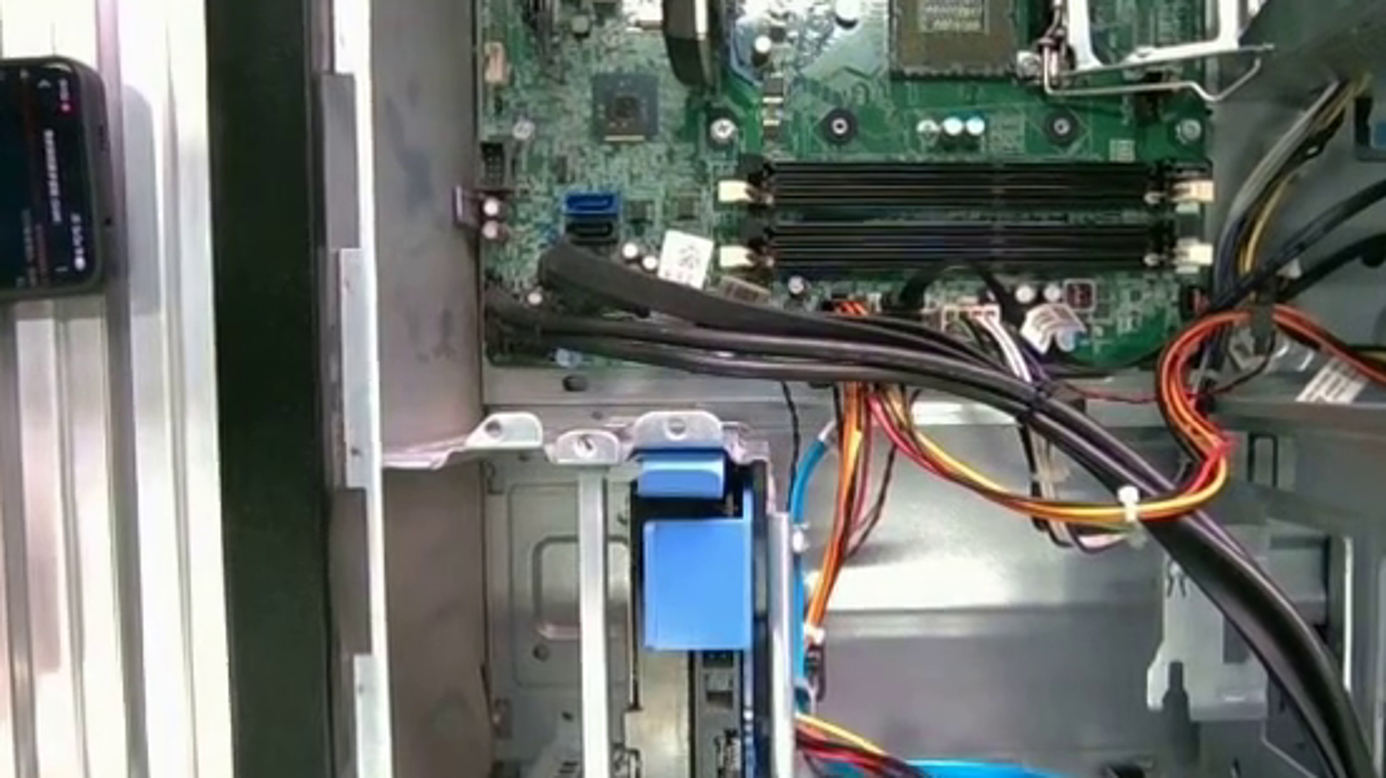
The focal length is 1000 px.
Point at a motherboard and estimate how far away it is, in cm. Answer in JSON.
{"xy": [862, 71], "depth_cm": 33.2}
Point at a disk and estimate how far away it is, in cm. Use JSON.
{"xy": [694, 553], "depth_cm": 19.7}
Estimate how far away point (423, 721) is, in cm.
27.3
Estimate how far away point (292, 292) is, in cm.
17.7
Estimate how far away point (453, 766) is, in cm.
29.2
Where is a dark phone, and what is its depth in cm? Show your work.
Location: (33, 174)
Edges: (47, 56), (47, 297)
Apparent size = 297 - 56 = 241 px
Actual size ≈ 8.0 cm
Distance = focal length × actual size / apparent size = 1000 × 8.0 / 241 = 33.2 cm
